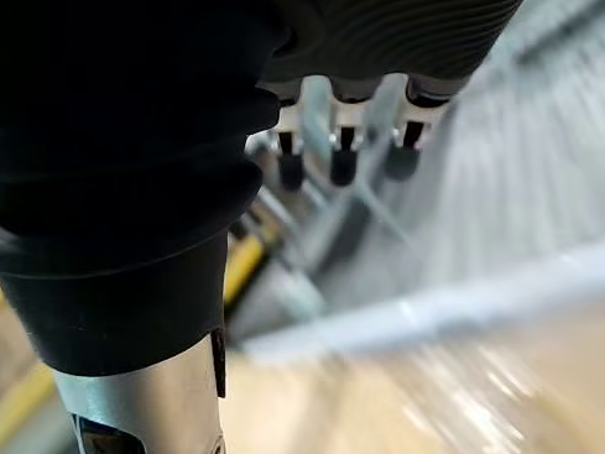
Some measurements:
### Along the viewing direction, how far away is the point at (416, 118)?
13.7 centimeters

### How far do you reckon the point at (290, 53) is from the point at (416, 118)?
8.0 centimeters

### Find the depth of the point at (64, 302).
6.3 centimeters

